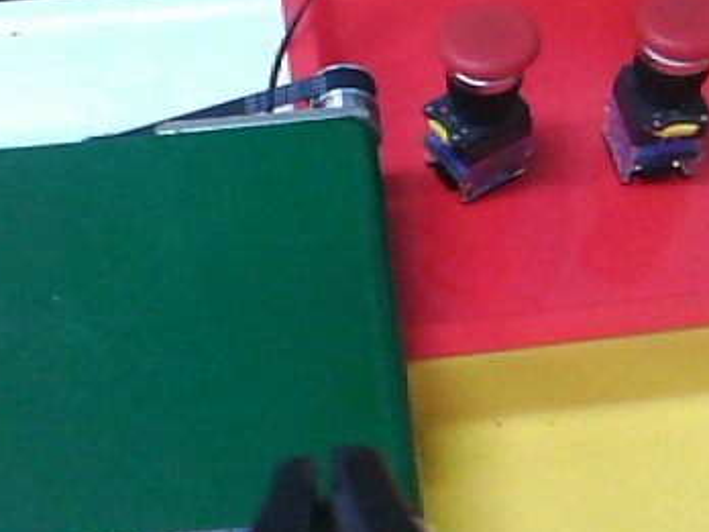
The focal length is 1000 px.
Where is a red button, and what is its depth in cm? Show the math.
Pixel: (485, 39)
Opposite edges: (439, 41), (538, 41)
Apparent size = 538 − 439 = 99 px
True size ≈ 3.5 cm
Depth = focal length × true size ÷ apparent size = 1000 × 3.5 ÷ 99 = 35.4 cm
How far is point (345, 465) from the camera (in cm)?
10.9
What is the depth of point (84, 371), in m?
0.300
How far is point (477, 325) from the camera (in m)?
0.343
